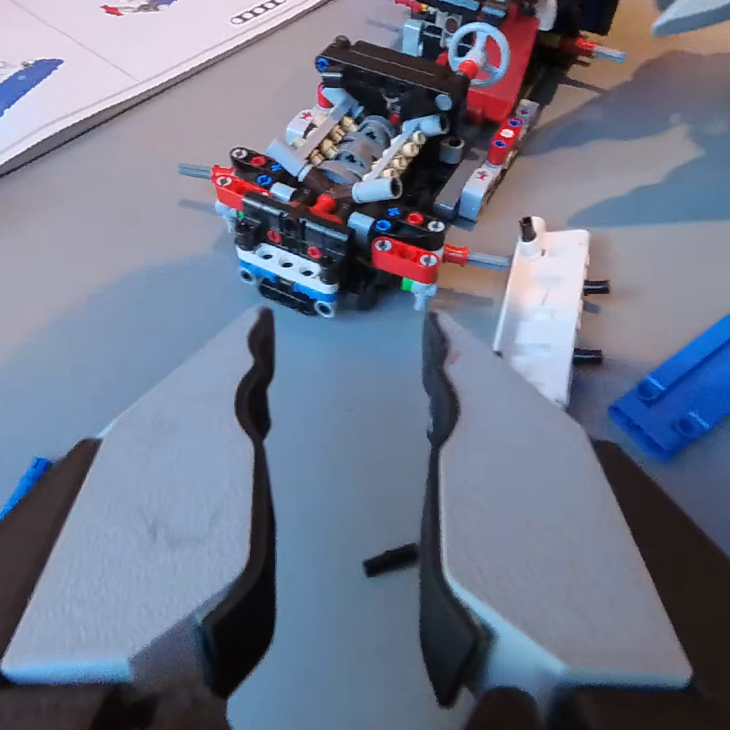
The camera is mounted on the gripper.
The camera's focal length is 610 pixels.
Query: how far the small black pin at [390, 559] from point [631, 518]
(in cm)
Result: approx 9.7 centimetres
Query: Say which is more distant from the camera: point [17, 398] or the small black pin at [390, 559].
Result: Looks like point [17, 398].
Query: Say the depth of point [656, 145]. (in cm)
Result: It's roughly 28.4 centimetres from the lens.
